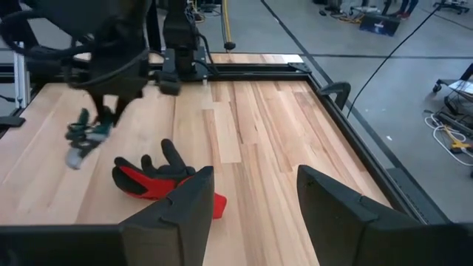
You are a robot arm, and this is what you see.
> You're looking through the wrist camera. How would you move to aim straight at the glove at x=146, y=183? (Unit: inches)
left: 5.6 inches; down: 5.5 inches
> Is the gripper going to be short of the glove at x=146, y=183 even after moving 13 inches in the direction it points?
no
